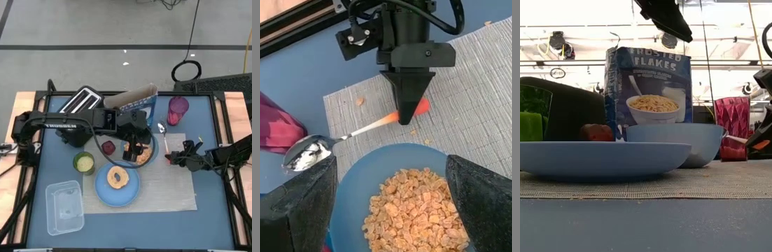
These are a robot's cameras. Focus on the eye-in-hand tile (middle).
The depth of the orange-handled spoon @ column 350, row 133 is 37.4 cm.
The spot at pixel column 495, row 123 lies at a distance from the orange-handled spoon @ column 350, row 133 of about 21.5 cm.
The spot at pixel column 348, row 102 and the spot at pixel column 313, row 188 are 32.9 cm apart.
